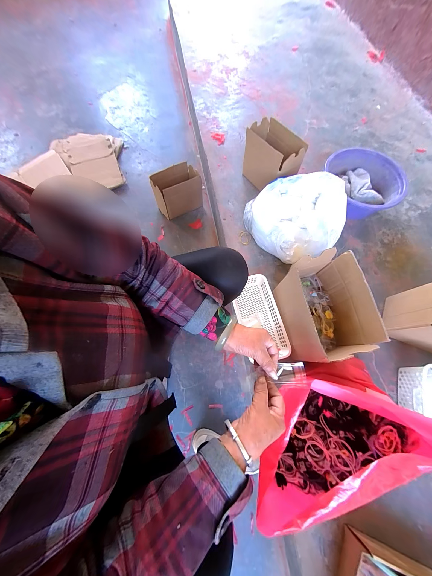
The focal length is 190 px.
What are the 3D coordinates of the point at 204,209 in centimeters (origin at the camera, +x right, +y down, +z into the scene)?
(-6.3, -43.0, 105.9)

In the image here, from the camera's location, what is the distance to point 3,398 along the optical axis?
14.1cm

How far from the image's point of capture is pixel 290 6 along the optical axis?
1407 mm

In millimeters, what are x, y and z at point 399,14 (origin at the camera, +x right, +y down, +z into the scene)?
(965, -1439, 1020)

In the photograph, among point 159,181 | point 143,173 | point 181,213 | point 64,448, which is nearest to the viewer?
point 64,448

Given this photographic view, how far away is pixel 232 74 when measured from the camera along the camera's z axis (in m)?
1.095

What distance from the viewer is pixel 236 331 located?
0.352 meters

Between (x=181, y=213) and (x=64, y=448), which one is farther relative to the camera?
(x=181, y=213)

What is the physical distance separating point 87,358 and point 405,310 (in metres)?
0.774

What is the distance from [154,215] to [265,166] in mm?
611

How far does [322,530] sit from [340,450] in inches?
9.76

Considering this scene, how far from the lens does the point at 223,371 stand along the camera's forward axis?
29.93 inches

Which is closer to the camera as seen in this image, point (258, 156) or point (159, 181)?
point (258, 156)

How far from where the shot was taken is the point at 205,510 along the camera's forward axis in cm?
23.3

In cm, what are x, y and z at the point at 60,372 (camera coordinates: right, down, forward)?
(-12.8, 6.9, 15.9)

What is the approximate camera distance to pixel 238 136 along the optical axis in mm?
937

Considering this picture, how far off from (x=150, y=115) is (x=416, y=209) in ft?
5.368

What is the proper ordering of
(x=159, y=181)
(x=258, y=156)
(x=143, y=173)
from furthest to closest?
1. (x=143, y=173)
2. (x=159, y=181)
3. (x=258, y=156)

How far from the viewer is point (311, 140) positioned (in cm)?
91.7

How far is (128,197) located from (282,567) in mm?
1592

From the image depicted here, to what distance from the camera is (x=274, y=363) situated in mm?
354

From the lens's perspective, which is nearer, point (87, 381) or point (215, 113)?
point (87, 381)
